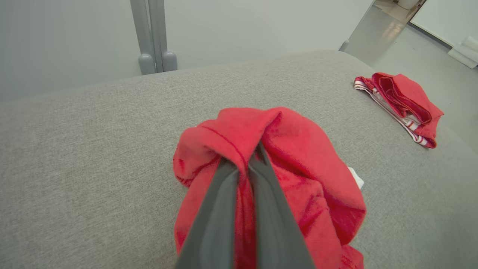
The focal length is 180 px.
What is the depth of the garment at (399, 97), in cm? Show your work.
Real span ≈ 15.5 cm
Edges: (373, 74), (436, 130)
Span in pixels = sqrt((436 - 373)^2 + (130 - 74)^2) = 84 px
Depth = focal length * real span / span in pixels = 180 * 15.5 / 84 = 33.2 cm
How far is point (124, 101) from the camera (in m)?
0.236
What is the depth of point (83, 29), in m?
0.406
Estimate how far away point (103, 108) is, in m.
0.221
